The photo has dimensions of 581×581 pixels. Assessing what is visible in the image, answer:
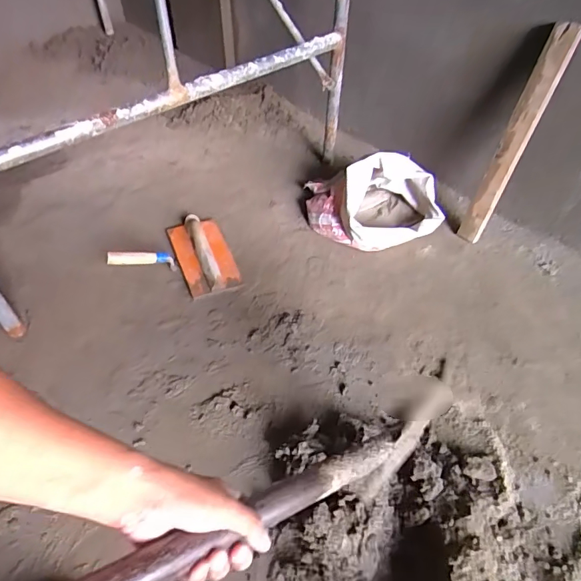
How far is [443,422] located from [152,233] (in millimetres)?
1031

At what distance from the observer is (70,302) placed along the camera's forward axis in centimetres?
124.6

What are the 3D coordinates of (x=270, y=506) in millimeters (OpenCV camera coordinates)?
(-21, 218, 453)

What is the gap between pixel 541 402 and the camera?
3.623 ft

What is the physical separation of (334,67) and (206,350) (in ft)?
3.378

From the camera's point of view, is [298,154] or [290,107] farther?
[290,107]

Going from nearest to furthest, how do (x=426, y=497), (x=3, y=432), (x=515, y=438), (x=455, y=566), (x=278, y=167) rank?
(x=3, y=432), (x=455, y=566), (x=426, y=497), (x=515, y=438), (x=278, y=167)

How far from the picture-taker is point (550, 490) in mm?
966

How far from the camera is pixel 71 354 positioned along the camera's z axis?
1.158 metres

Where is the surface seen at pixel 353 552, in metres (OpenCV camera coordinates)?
(0.114, 0.475, 0.811)

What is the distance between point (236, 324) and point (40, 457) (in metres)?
0.870

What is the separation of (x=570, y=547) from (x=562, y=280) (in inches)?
30.33

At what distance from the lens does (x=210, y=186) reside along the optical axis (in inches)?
65.62

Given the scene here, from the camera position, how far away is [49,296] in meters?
1.250

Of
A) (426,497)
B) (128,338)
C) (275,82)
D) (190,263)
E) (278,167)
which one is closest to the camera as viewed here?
(426,497)

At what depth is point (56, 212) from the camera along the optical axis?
1506 mm

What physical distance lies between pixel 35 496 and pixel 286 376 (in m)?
0.805

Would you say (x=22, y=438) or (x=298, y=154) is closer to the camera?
(x=22, y=438)

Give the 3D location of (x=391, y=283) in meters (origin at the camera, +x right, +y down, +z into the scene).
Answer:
(0.300, -0.021, 1.333)

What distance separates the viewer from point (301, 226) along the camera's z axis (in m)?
1.501

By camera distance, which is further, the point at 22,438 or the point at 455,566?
the point at 455,566

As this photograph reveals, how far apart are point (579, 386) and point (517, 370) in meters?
0.148

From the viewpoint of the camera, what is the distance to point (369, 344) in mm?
1192
